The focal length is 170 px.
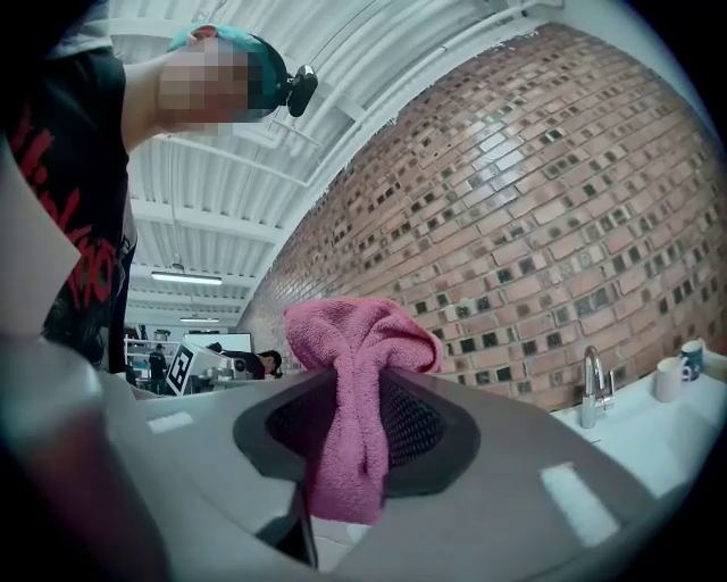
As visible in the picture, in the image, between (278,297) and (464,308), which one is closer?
(464,308)

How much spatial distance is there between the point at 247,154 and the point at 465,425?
2.02 metres

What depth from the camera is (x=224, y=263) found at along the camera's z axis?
8.369 ft

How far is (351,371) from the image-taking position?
10.4cm

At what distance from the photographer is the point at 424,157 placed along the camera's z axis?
70.4 cm

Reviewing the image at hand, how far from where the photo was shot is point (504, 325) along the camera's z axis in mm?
452

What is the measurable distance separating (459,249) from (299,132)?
1.30 meters

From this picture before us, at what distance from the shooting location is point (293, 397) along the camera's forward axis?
6.8cm

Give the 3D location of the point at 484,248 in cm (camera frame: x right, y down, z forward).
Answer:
(43.0, -12.7, 51.9)

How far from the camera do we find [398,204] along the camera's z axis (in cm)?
80.3

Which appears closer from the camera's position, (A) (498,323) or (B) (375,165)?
(A) (498,323)

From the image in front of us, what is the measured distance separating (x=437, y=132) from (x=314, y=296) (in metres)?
1.30

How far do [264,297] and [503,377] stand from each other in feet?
9.06

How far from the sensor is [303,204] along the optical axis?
1.63 metres

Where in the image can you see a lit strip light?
(182, 276)

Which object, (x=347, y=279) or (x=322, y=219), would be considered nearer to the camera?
(x=347, y=279)

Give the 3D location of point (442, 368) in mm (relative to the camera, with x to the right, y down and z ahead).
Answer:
(310, 324, 583)

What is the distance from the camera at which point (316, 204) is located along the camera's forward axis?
1434 millimetres
